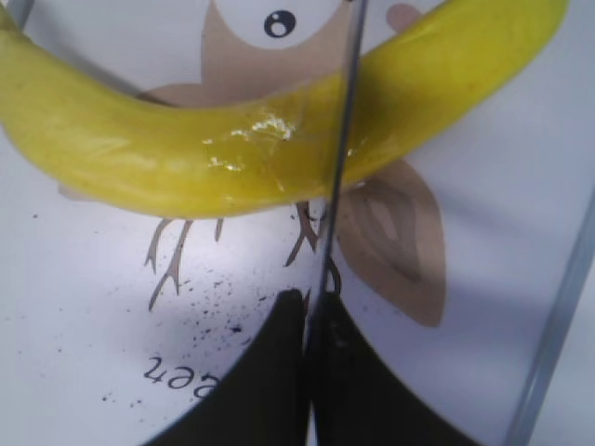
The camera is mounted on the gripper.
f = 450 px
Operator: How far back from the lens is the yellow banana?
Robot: Measured from the camera, the yellow banana is 12.3 centimetres away.
